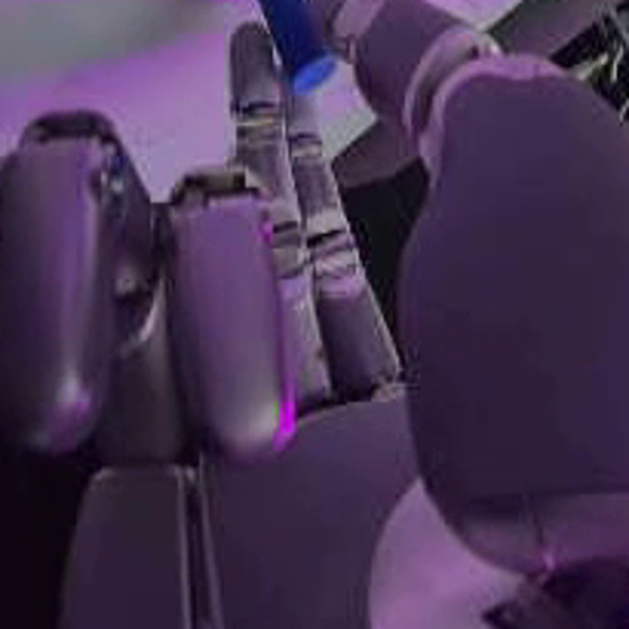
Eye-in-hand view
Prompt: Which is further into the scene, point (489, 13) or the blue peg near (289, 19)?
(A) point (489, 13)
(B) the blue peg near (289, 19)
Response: A

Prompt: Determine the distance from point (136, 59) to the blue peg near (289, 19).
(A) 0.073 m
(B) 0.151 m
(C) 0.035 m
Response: A

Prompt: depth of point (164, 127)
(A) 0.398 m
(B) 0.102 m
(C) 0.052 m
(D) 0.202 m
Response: D

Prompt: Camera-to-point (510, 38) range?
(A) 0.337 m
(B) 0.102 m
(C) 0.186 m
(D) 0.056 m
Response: A

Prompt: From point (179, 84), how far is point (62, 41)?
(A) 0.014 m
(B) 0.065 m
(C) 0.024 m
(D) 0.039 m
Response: B

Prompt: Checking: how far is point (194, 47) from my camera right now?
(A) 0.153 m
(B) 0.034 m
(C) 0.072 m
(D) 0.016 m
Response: A

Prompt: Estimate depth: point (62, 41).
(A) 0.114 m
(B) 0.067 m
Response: A

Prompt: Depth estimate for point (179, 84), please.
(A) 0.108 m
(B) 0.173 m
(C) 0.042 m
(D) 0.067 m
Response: B

